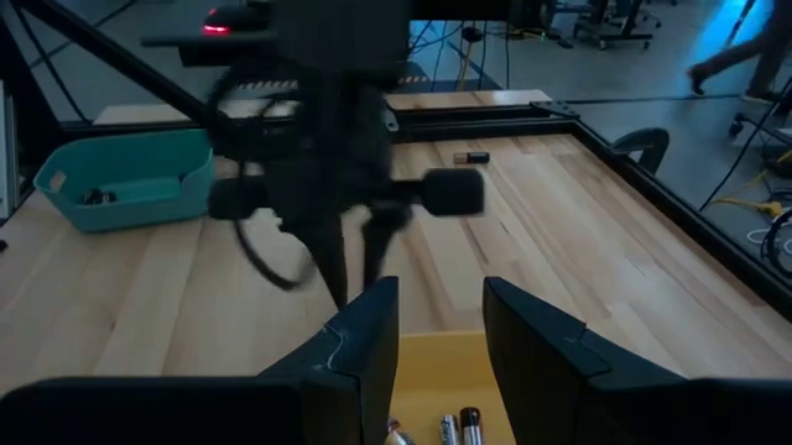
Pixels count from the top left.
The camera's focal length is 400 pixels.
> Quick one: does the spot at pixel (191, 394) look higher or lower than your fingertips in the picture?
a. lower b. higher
a.
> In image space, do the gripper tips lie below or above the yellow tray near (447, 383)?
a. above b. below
a.
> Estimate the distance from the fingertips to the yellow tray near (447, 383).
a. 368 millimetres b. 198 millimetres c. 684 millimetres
b.
